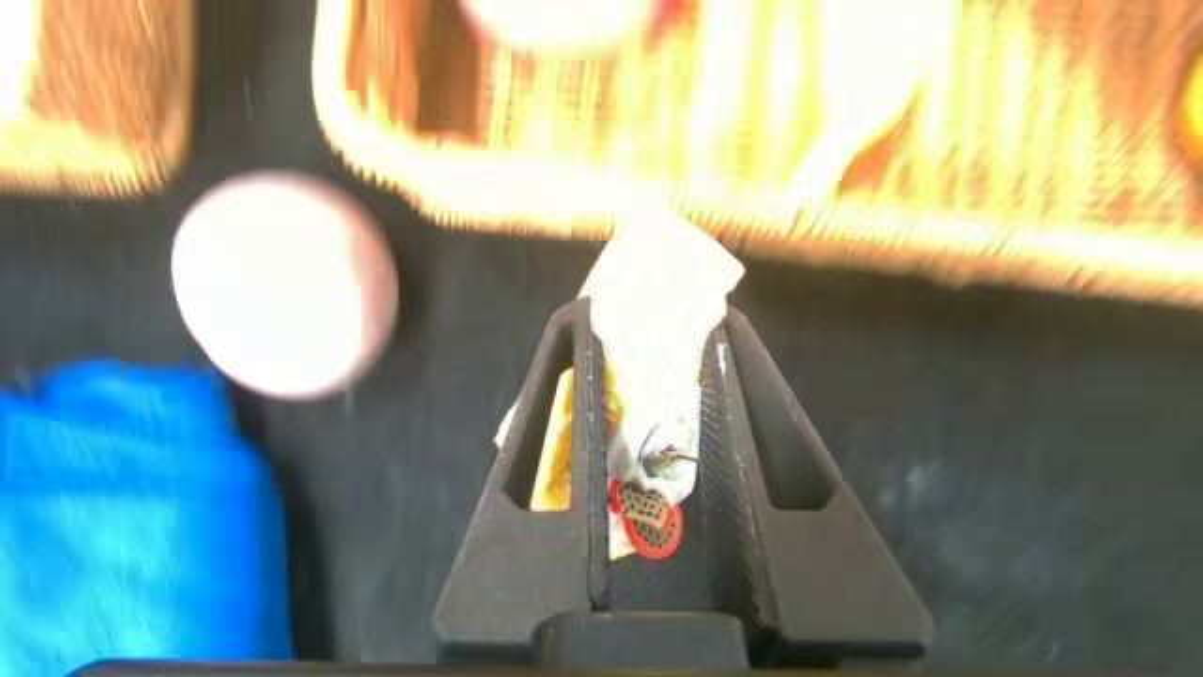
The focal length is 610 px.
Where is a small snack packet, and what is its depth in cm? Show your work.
Position in the image: (647, 330)
Opposite edges: (617, 475), (676, 216)
Size in pixels = √((676 − 617)² + (475 − 216)²) = 266 px
Real size ≈ 5.1 cm
Distance = focal length × real size / size in pixels = 610 × 5.1 / 266 = 11.7 cm
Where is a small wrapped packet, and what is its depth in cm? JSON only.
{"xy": [647, 377], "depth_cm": 11.6}
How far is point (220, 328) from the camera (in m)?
0.197
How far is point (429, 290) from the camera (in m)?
0.233
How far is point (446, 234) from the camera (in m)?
0.233
